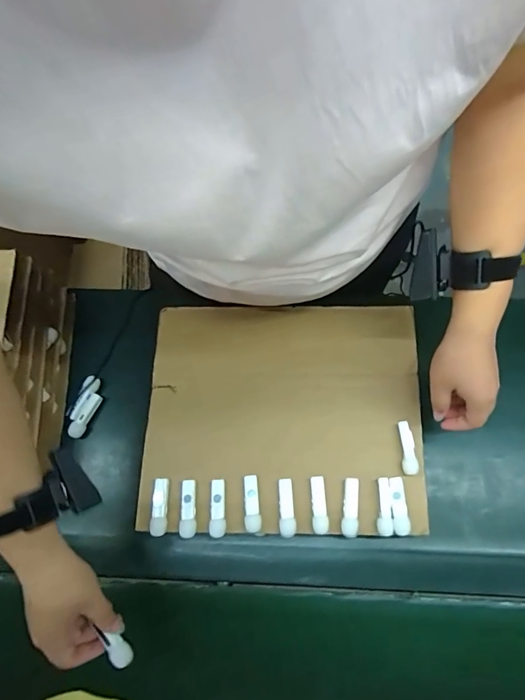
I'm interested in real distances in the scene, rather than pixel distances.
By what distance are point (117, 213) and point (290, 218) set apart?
109mm

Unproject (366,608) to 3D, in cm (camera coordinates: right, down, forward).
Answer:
(13.8, 34.6, 50.4)

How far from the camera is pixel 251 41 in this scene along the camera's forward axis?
197mm

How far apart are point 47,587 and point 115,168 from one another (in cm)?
37.4

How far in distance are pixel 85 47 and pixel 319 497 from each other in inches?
17.12

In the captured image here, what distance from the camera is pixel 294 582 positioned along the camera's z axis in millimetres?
488

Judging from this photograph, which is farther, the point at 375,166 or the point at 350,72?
the point at 375,166

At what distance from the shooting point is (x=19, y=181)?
0.754ft

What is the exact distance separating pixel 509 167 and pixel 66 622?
56.8 cm

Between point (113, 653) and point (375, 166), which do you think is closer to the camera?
point (375, 166)

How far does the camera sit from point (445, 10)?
19.6 cm

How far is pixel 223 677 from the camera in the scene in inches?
17.62

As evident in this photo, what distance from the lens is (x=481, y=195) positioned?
0.360 m

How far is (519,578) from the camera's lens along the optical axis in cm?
46.1

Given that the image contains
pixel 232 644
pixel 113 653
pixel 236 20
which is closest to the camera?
pixel 236 20

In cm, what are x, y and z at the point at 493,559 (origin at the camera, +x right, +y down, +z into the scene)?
(29.0, 26.6, 47.1)

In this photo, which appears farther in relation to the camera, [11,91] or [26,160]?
[26,160]

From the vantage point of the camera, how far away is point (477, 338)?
0.403m

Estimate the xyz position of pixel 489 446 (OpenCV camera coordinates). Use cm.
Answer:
(31.1, 13.6, 53.0)

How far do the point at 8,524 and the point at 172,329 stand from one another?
0.299 m

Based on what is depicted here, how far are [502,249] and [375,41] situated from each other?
0.778 ft

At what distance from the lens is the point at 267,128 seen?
0.233 metres

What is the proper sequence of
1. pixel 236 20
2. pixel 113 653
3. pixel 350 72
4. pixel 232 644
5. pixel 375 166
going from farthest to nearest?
pixel 232 644, pixel 113 653, pixel 375 166, pixel 350 72, pixel 236 20
